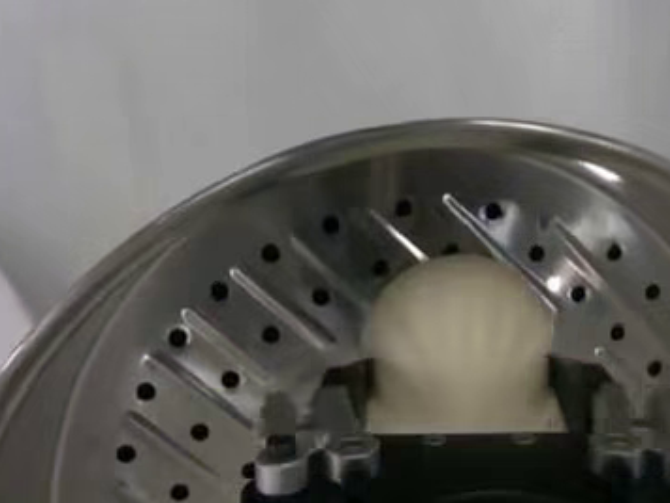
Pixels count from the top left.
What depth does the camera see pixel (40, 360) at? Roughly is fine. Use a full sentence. Pixel (40, 360) appears at a camera distance of 0.17 m.
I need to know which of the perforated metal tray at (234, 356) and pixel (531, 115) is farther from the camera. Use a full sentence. Between pixel (531, 115) and the perforated metal tray at (234, 356), the one that lies farther from the camera is pixel (531, 115).
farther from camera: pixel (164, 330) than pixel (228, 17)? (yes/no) no
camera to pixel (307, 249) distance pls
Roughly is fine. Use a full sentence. The distance from the camera to pixel (307, 249) is 0.24 m.
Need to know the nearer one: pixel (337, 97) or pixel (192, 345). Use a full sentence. Comparing pixel (337, 97) and pixel (192, 345), the smaller distance from the camera belongs to pixel (192, 345).
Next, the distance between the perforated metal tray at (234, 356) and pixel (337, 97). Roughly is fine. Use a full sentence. distance from the perforated metal tray at (234, 356) to pixel (337, 97) is roughly 0.19 m
